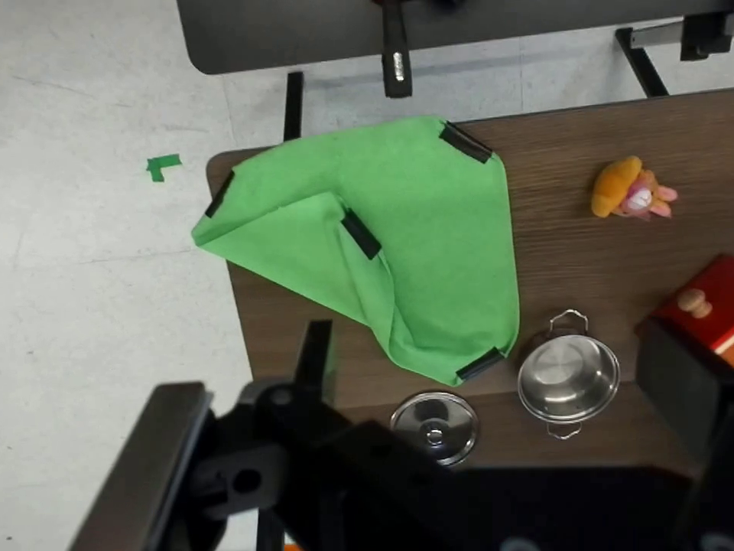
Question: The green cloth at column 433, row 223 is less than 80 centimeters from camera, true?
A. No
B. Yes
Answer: B

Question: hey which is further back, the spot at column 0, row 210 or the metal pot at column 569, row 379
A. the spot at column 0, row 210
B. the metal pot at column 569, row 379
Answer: A

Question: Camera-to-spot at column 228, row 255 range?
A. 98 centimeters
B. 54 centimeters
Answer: B

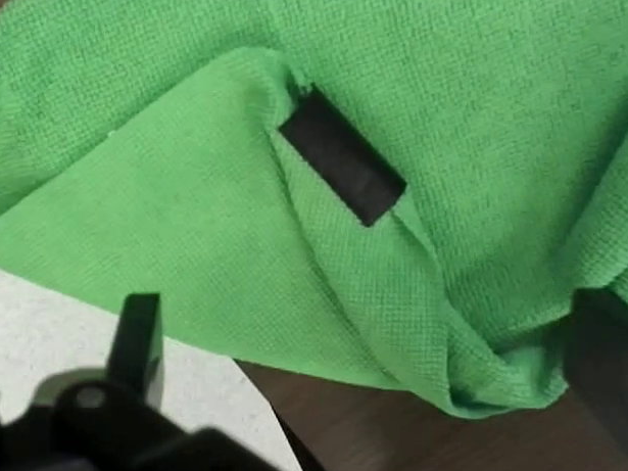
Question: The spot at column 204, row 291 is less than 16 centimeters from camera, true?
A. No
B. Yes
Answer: A

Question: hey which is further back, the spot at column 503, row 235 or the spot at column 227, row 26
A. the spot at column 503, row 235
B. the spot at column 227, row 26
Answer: A

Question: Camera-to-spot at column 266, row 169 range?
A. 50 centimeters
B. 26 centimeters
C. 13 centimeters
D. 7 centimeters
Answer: B

